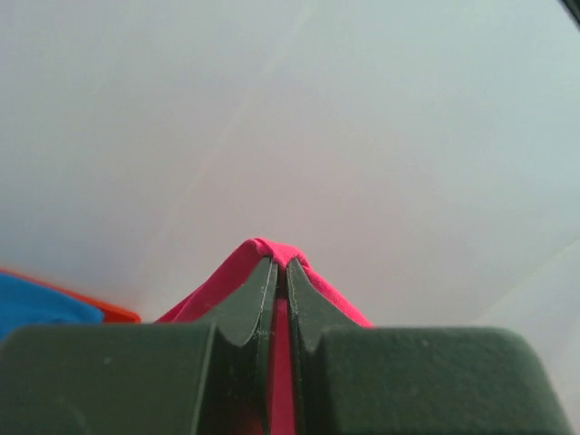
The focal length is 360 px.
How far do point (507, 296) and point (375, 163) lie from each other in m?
0.566

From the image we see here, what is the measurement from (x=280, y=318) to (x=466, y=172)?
2.269ft

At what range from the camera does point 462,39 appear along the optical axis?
548 mm

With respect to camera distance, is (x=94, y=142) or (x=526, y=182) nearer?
(x=94, y=142)

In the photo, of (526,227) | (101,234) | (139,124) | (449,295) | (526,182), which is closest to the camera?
(139,124)

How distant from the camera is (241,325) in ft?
0.251

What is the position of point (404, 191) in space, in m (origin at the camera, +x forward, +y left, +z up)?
(0.689, -0.236, 0.057)

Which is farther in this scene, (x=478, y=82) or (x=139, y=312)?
(x=139, y=312)

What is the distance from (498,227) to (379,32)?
0.512 metres

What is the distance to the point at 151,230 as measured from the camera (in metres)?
0.652

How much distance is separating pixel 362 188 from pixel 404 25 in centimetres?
27.3

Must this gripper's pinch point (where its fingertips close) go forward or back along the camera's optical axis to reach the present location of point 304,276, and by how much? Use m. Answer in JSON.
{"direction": "back", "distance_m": 0.035}

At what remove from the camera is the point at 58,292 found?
65.6 cm

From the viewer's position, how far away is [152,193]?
61.3 cm

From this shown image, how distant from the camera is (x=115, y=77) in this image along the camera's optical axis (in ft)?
1.666

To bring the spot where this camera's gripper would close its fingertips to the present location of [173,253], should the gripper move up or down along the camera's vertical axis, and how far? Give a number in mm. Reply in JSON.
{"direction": "down", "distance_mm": 45}

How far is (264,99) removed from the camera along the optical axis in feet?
1.828

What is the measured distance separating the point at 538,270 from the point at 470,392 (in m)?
1.049

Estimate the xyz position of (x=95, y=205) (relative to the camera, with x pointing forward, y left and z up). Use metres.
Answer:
(0.607, 0.322, 0.027)

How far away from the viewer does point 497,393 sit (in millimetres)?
30

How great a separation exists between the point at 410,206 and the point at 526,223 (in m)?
0.296

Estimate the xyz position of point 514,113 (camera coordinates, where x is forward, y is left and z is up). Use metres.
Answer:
(0.632, -0.416, 0.192)

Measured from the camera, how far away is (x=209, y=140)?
0.579m

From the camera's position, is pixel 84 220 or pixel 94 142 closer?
pixel 94 142

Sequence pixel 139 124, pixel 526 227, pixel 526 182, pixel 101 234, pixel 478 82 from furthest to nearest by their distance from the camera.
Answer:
pixel 526 227 → pixel 526 182 → pixel 101 234 → pixel 478 82 → pixel 139 124

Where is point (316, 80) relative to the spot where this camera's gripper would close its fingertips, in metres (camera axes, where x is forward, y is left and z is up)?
(0.403, -0.054, 0.237)

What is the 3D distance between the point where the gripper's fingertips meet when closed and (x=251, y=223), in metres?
0.530
